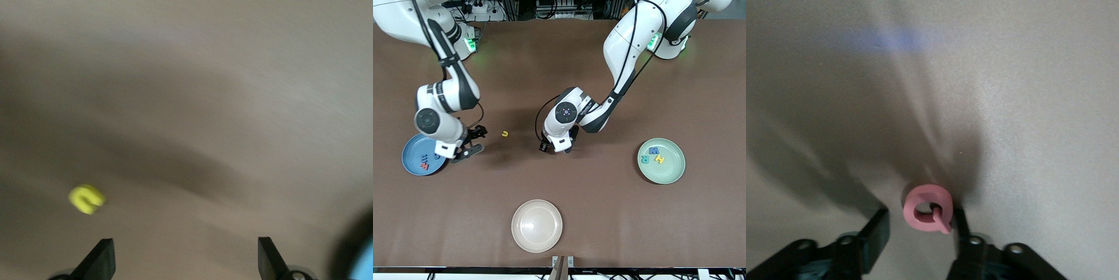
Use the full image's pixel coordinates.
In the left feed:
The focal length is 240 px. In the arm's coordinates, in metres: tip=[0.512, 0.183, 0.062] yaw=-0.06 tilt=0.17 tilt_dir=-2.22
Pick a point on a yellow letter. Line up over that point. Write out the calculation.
Yellow letter: pixel (86, 199)
Going straight down, the gripper lands at: (196, 197)
Gap right in the picture ≈ -0.104 m
Gap up in the picture ≈ -0.002 m
Picture right, in the arm's axes = (cos(yaw), sin(yaw)) = (cos(-0.06), sin(-0.06)) = (0.998, -0.060)
Picture up, in the arm's axes = (-sin(yaw), cos(yaw)) = (0.060, 0.998)
Move = gap right × picture right + gap up × picture up = -0.104 × (0.998, -0.060) + (-0.002) × (0.060, 0.998) = (-0.104, 0.004) m
Goal = tip + move = (0.512, 0.183) + (-0.104, 0.004) = (0.408, 0.187) m
Length of the move = √((-0.104)² + 0.004²) = 0.104 m
Lined up before the move (within 0.02 m)? 0.104 ≥ 0.02, so no
